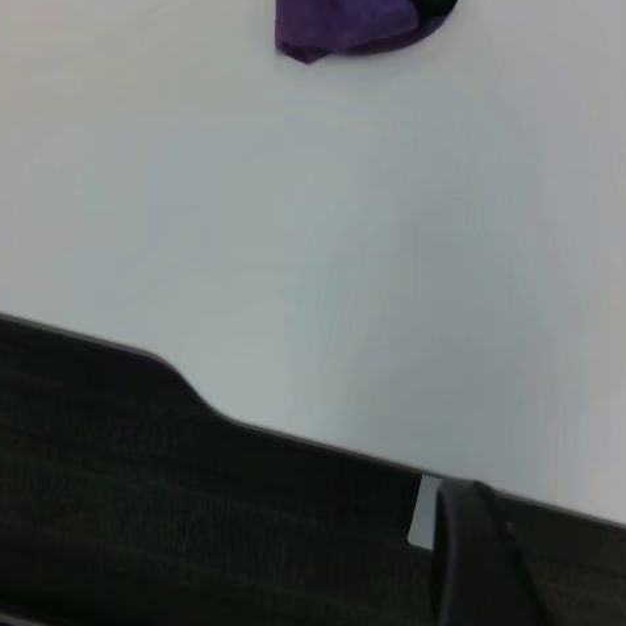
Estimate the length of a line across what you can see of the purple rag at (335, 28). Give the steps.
Physical size ≈ 10.3 cm
Opposite edges: (276, 28), (435, 28)
Apparent size = 435 - 276 = 159 px
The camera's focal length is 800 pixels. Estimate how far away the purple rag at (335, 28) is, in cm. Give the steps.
Distance from the camera = focal length × physical size / apparent size = 800 × 10.3 / 159 = 51.8 cm
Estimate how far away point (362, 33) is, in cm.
49.5
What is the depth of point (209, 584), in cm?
125.7
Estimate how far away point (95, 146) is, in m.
0.487
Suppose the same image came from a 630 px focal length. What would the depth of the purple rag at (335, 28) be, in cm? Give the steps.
Distance from the camera = focal length × physical size / apparent size = 630 × 10.3 / 159 = 40.8 cm
